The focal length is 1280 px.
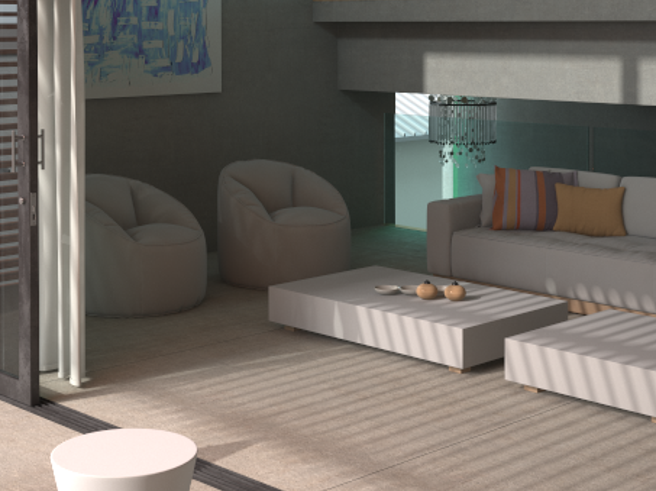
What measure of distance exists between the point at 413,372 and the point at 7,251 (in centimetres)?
211

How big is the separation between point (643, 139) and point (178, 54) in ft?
11.4

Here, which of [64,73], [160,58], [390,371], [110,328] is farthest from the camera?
[160,58]

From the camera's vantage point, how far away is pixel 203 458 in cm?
540

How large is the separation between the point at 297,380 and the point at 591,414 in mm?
1446

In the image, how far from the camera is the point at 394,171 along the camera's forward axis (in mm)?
11100

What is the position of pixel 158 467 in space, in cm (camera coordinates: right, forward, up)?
(-53, 418, -69)

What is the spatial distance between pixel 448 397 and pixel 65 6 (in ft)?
8.65

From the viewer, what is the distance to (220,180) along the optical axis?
8817 millimetres

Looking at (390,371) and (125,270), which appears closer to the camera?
(390,371)

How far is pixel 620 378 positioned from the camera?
588cm

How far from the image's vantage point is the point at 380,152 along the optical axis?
1120 cm

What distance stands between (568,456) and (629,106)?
5834mm

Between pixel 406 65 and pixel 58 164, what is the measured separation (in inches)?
176

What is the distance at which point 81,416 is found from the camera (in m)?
5.93

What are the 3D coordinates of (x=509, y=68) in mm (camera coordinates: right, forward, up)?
(1347, 9449, 1304)

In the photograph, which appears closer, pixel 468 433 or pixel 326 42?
pixel 468 433

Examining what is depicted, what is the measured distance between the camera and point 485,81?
9.62m

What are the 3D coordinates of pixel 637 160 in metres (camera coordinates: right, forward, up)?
(2.25, 9.37, 0.62)

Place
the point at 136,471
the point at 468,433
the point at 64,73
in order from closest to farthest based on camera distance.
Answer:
1. the point at 136,471
2. the point at 468,433
3. the point at 64,73

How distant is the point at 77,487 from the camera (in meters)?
4.14

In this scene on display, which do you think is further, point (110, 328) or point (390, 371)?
point (110, 328)

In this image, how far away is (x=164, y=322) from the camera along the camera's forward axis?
25.3 feet
